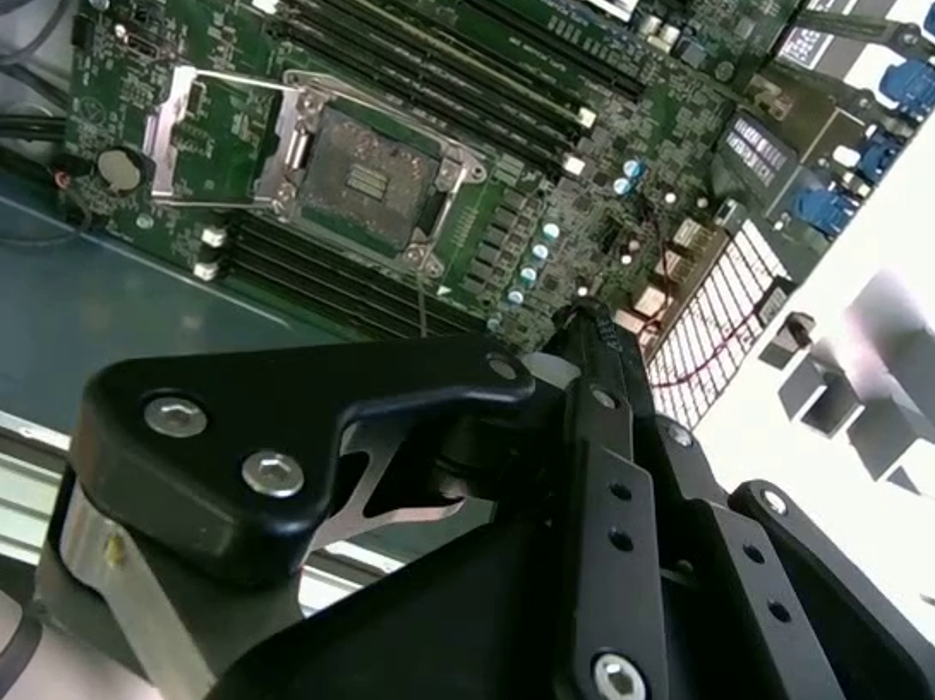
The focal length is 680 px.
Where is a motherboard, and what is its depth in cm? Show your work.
Pixel: (383, 163)
Edges: (71, 168), (711, 168)
Size in pixels = 711 − 71 = 640 px
Real size ≈ 31.7 cm
Depth = focal length × real size ÷ size in pixels = 680 × 31.7 ÷ 640 = 33.7 cm
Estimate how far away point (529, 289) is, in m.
0.36
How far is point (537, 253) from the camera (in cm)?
34.4
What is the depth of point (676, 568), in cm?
10.1
